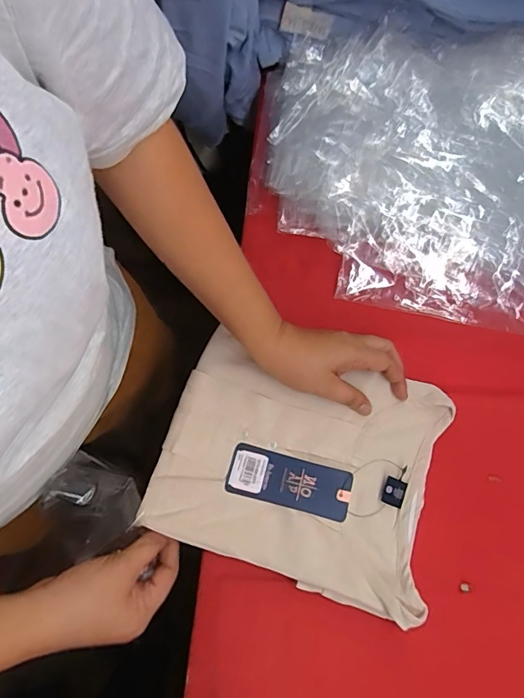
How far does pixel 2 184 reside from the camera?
0.647ft

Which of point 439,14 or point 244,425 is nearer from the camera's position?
point 244,425

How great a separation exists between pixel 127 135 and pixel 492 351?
1.438 ft

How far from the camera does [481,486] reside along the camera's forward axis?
1.510 ft

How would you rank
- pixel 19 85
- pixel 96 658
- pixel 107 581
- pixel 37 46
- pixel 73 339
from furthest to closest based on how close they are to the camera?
1. pixel 96 658
2. pixel 107 581
3. pixel 73 339
4. pixel 37 46
5. pixel 19 85

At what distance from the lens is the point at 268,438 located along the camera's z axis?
0.47 metres

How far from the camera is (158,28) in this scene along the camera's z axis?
1.005ft

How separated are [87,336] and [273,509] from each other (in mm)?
256

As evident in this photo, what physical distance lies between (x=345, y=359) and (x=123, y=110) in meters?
0.28

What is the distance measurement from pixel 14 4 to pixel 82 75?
2.35 inches

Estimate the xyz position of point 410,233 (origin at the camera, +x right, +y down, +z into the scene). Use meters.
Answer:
(0.189, -0.146, 0.528)

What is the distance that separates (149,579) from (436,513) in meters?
0.28

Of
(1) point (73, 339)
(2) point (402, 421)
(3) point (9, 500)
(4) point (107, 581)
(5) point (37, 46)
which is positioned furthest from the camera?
(2) point (402, 421)

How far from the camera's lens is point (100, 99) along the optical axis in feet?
0.92

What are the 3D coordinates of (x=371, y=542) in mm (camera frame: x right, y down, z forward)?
(106, 180, 432)

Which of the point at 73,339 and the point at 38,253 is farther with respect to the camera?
the point at 73,339

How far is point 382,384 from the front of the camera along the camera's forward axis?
0.47 meters

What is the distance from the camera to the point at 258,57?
612mm

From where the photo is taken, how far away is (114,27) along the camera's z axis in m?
0.26

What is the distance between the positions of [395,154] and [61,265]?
466 mm

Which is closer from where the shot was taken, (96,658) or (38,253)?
(38,253)

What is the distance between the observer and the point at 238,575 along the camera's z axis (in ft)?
1.52

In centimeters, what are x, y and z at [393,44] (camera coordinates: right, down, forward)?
(18.4, -42.5, 55.7)
